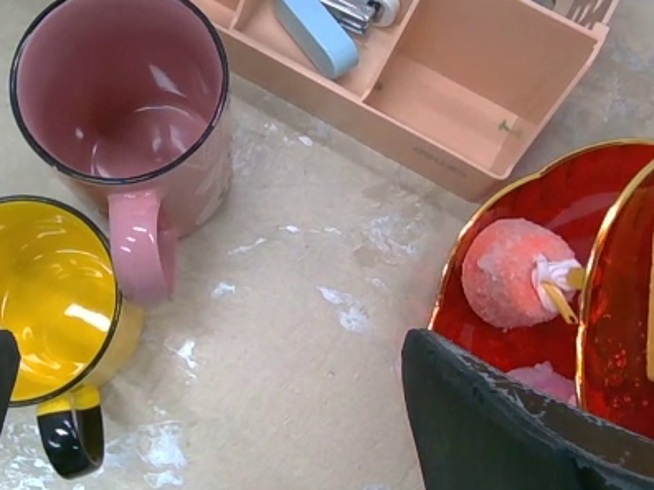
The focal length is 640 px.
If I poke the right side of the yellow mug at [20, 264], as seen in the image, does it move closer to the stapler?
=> No
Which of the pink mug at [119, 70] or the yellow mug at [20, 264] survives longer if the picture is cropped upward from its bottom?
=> The pink mug
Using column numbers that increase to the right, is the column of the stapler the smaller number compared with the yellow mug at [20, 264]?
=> No
